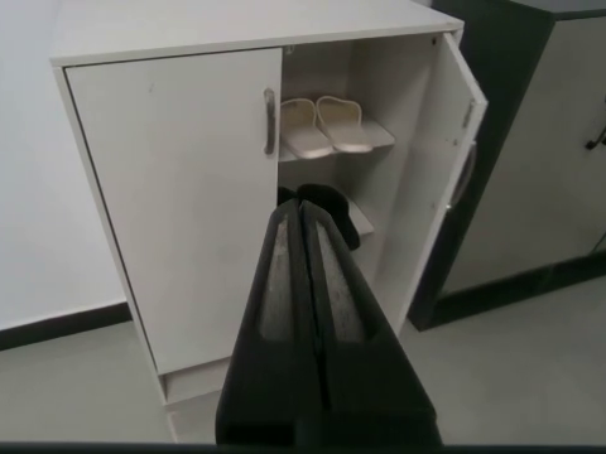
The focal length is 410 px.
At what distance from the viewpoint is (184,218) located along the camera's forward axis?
48.7 cm

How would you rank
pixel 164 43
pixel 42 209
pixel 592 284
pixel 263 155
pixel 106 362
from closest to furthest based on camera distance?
pixel 164 43 < pixel 263 155 < pixel 42 209 < pixel 106 362 < pixel 592 284

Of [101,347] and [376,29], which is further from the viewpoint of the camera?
[101,347]

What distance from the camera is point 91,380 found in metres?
0.780

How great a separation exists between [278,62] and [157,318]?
382mm

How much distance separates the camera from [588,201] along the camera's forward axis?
869mm

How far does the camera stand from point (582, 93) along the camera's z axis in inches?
25.31

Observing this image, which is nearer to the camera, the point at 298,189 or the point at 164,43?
the point at 164,43

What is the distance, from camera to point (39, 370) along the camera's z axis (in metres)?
0.783

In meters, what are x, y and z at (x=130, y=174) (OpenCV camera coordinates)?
(-0.180, -0.055, 0.420)

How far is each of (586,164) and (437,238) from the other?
0.281 m

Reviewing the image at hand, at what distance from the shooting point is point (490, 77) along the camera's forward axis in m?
0.627

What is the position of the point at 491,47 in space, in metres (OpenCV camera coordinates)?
(0.263, -0.253, 0.614)

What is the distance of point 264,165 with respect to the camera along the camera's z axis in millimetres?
488

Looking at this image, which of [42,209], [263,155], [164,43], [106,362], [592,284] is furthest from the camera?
[592,284]

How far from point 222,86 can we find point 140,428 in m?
0.635

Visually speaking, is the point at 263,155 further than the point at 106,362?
No

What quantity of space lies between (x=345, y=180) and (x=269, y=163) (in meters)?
0.343

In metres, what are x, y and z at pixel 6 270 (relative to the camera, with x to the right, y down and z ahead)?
(-0.535, 0.078, 0.706)

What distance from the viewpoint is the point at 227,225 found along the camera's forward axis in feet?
1.712

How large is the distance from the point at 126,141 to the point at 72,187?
33.3cm

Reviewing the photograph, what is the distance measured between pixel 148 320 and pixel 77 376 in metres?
0.352

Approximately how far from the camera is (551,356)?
3.107ft
